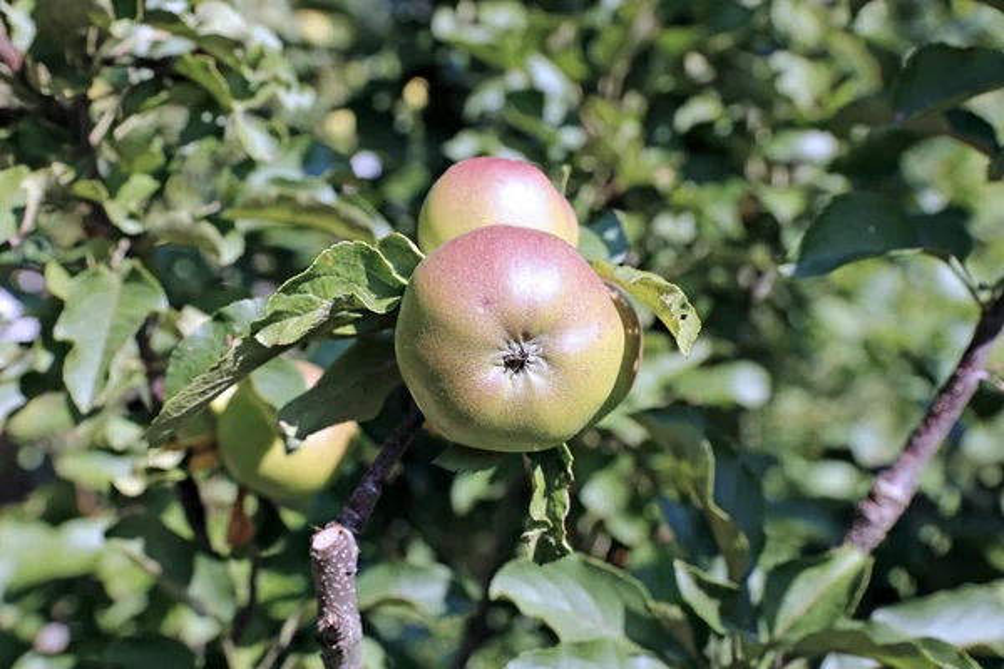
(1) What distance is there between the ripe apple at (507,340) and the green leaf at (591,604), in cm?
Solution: 17.9 cm.
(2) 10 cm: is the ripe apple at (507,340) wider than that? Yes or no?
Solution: No.
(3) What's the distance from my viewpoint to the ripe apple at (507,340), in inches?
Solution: 18.2 in.
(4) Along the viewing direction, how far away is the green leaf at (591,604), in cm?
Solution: 60.6 cm.
